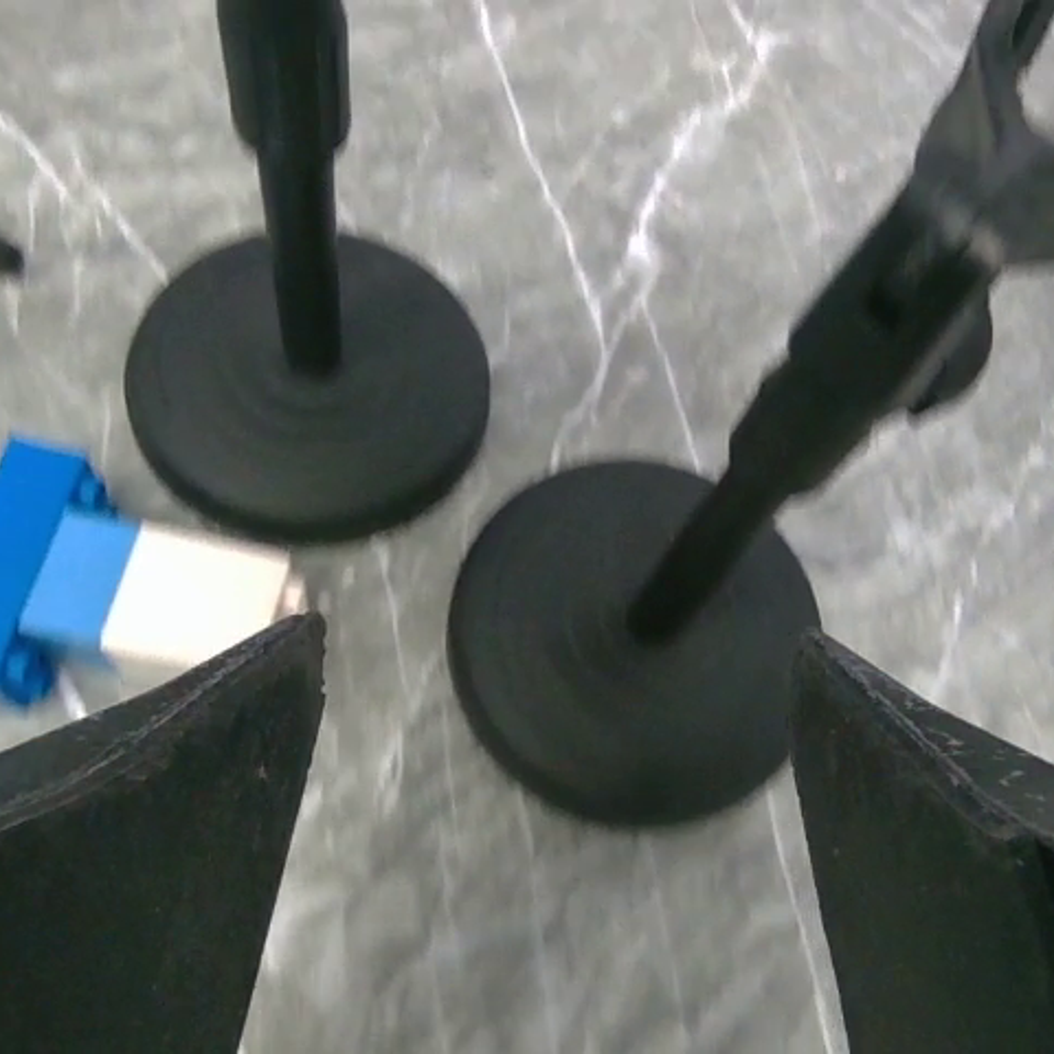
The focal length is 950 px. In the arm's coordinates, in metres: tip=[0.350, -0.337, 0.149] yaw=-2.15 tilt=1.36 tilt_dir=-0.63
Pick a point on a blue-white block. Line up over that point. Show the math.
Blue-white block: at (14, 574)
Going straight down, the gripper lands at: (463, 802)
Gap right in the picture ~ -0.117 m
Gap up in the picture ~ 0.042 m
Picture right, in the arm's axes = (cos(yaw), sin(yaw)) = (cos(-2.15), sin(-2.15)) = (-0.547, -0.837)
Picture up, in the arm's axes = (-sin(yaw), cos(yaw)) = (0.837, -0.547)
Move = gap right * picture right + gap up * picture up = -0.117 * (-0.547, -0.837) + 0.042 * (0.837, -0.547) = (0.099, 0.075) m
New position = tip + move = (0.350, -0.337) + (0.099, 0.075) = (0.449, -0.262) m
Distance to move = sqrt(0.099**2 + 0.075**2) = 0.124 m
Lined up before the move (within 0.02 m)? 0.124 >= 0.02, so no
